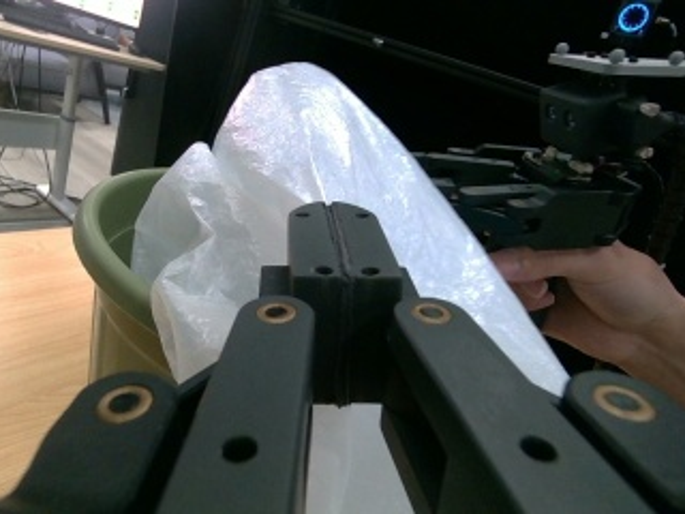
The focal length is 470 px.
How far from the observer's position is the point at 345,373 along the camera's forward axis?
91 millimetres

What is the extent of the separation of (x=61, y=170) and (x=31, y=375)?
1855 mm

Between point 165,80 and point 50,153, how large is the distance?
103.9cm

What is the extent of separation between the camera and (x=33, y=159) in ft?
7.385

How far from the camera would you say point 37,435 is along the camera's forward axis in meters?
0.301

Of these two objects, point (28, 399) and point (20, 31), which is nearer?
point (28, 399)

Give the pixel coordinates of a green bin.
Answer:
(108,247)

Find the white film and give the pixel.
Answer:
[328, 150]

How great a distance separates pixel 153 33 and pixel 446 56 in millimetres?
1151

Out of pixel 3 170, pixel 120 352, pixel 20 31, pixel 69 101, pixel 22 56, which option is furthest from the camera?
pixel 22 56

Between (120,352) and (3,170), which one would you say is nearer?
(120,352)

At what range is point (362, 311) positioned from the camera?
0.282 feet

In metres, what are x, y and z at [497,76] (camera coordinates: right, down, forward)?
(0.379, -0.445, 1.177)

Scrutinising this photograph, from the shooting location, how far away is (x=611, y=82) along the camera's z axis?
8.86 inches

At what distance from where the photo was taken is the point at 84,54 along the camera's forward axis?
4.546ft

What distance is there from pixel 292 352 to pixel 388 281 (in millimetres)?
27

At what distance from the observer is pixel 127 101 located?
1977 millimetres

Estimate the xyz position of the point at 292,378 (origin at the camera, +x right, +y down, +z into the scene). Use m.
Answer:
(-0.007, 0.016, 0.060)

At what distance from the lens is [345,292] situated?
0.084 metres
